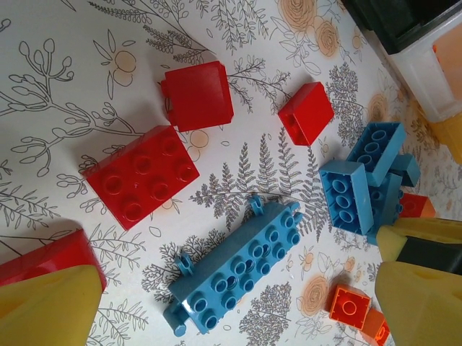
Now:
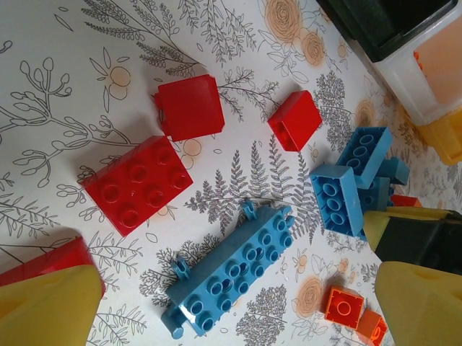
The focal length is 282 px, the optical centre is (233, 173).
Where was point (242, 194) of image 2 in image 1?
[249, 189]
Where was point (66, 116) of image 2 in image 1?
[67, 102]
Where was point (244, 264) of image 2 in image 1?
[250, 261]
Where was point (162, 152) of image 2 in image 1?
[167, 143]
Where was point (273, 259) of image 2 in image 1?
[280, 256]
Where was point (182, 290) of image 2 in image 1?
[185, 286]
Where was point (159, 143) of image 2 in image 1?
[164, 133]
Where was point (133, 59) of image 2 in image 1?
[140, 43]
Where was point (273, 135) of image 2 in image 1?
[283, 128]
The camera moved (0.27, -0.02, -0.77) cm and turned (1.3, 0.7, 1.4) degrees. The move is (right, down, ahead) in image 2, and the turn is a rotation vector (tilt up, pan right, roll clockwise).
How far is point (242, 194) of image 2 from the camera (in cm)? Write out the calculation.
In image 1: (249, 189)
Lens distortion: small
Corrected for the turn = (249, 189) rotated by (-1.3, -0.7, -1.4) degrees = (246, 195)
Disparity in x = 246 - 242 = 4 px, too small to triangulate
Depth ≈ 20.9 cm
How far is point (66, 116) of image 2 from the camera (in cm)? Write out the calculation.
In image 1: (67, 102)
Lens distortion: small
Corrected for the turn = (67, 102) rotated by (-1.3, -0.7, -1.4) degrees = (62, 112)
Disparity in x = 62 - 66 = -4 px, too small to triangulate
Depth ≈ 13.7 cm
